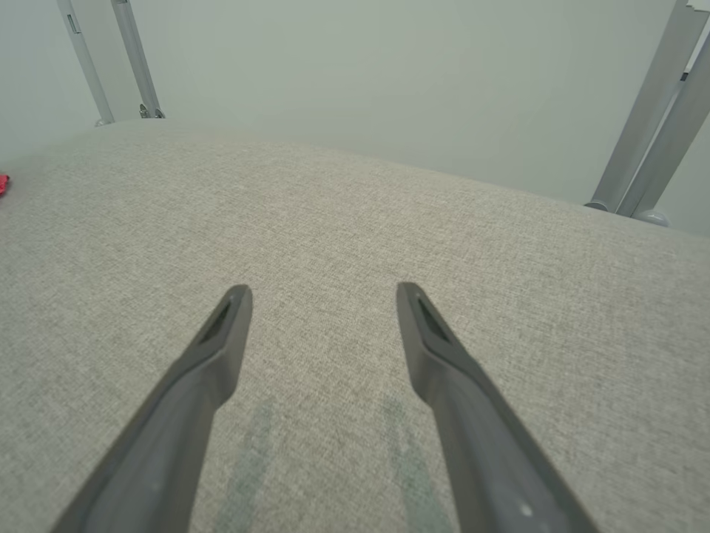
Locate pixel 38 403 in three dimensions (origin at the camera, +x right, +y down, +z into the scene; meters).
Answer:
(-0.130, 0.057, 0.132)

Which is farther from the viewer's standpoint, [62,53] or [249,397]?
[62,53]

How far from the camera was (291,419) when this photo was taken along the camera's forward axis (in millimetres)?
132

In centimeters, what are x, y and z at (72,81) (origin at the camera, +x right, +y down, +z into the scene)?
(-62.0, -41.0, 71.8)

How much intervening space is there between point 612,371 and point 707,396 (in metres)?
0.03

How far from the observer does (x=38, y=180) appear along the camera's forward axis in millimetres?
289

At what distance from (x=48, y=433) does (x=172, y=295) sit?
78 mm

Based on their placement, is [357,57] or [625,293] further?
[357,57]

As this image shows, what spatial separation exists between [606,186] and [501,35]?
0.24 meters

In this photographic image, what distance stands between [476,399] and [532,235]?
18.4cm

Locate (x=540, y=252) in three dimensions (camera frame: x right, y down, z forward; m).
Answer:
(0.103, -0.008, 0.218)

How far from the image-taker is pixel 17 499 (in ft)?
0.35

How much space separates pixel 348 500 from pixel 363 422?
0.03 metres

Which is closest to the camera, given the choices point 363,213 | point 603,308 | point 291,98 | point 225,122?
point 603,308

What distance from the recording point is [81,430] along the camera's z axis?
0.411 ft

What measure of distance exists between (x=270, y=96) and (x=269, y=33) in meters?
0.11

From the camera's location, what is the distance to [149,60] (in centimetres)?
81.0

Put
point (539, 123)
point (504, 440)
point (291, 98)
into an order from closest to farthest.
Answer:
point (504, 440) < point (539, 123) < point (291, 98)

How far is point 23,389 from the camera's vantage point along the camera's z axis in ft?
0.45

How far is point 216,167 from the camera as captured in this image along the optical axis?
30.4 centimetres

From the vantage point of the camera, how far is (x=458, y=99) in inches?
21.51

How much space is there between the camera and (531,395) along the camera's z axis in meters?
0.14
